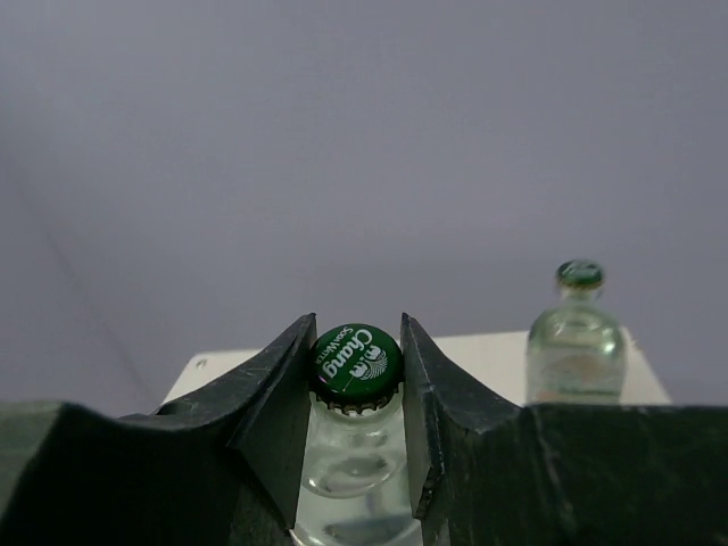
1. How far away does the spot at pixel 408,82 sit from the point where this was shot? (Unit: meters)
Approximately 0.491 m.
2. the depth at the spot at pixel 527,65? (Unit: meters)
Approximately 0.462 m.
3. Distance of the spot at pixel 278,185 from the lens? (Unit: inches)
Approximately 23.0 in.
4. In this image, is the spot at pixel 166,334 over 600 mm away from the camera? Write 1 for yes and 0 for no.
1
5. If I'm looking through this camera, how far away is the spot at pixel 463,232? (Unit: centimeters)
Approximately 56.9 cm.
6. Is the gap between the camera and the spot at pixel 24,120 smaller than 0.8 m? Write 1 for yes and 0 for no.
1
